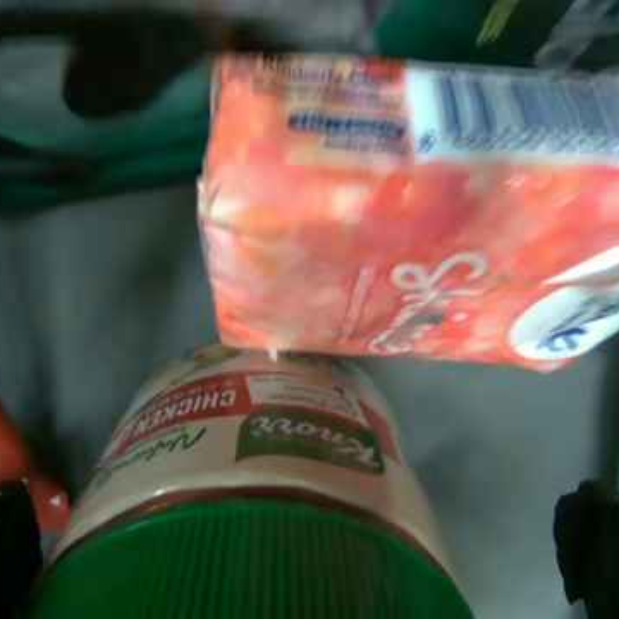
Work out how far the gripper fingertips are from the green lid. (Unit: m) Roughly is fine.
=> 0.03 m
